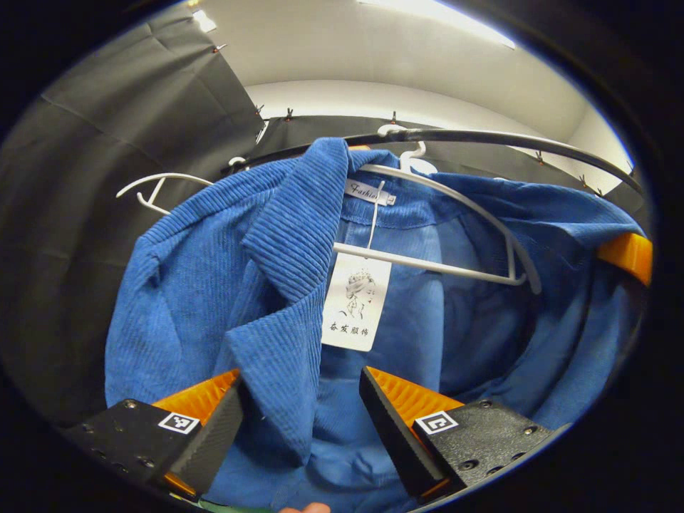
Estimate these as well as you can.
Estimate the camera's range to the spot at <142, 392>. Answer in mm.
Answer:
Depth: 95 mm.
distance from camera to the spot at <461, 158> (mm)?
Answer:
It's 777 mm away.
Which is nearer in depth, the spot at <394, 420> or the spot at <149, 339>?
Answer:
The spot at <394, 420> sits closer.
From where the camera stands, is the spot at <365, 228> or the spot at <214, 269> closer?
Answer:
Going with the spot at <214, 269>.
